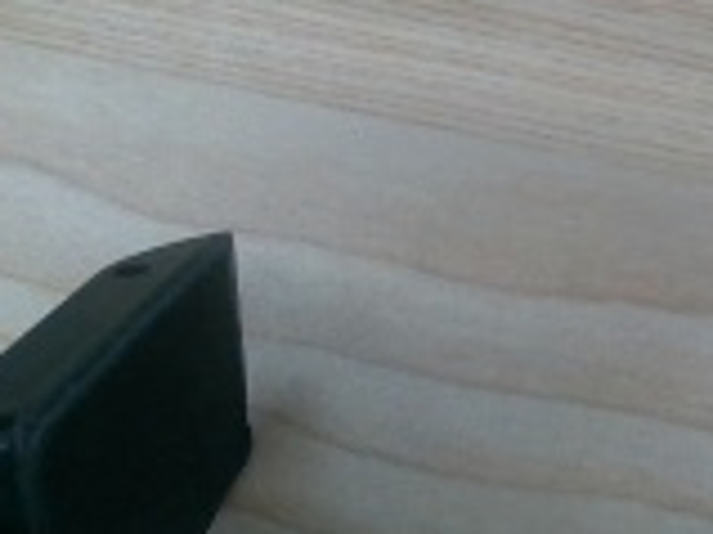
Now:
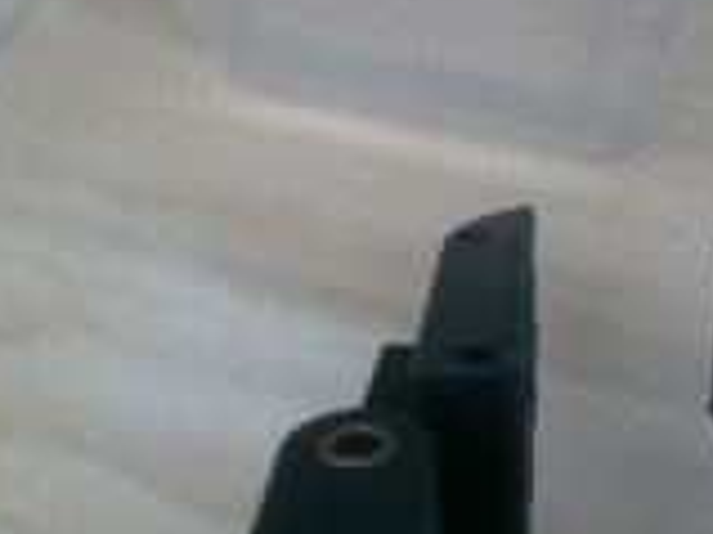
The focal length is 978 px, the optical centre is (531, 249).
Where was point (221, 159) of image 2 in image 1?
out of view
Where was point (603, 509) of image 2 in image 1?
[642, 193]
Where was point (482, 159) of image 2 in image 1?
out of view
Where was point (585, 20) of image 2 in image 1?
out of view
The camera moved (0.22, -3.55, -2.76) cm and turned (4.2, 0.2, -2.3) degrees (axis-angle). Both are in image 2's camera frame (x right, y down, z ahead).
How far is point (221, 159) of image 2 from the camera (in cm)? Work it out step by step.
Same point in image 1: out of view, so can't triangulate
Depth by eye ≈ 17.5 cm
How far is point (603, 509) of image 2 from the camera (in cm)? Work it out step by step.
Same point in image 1: (642, 193)
Lens distortion: small
Corrected for the turn = (642, 193) rotated by (-4.2, -0.2, 2.3) degrees = (639, 269)
Disparity in y = 269 - 509 = -240 px
Pixels from centre = 269 - 249 = 20 px
Depth = (focal length × move down - pixels from centre × move ahead) / disparity = (978 × (-3.55) - 20 × (-2.76)) / (-240) = (-3471.9 - (-55.2)) / (-240) = -3416.7 / (-240) = 14.2 cm
